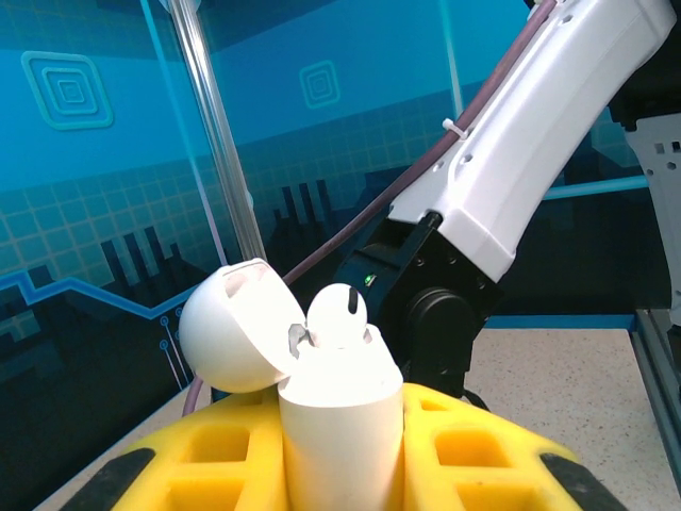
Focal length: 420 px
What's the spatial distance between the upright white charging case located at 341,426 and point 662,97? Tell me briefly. Close to 12.8 in.
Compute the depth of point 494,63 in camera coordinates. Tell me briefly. 25.1 in from the camera.
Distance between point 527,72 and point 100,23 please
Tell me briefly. approx 30.1 in
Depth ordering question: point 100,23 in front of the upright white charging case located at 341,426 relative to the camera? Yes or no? No
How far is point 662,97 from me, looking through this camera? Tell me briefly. It's roughly 10.6 in from the lens.
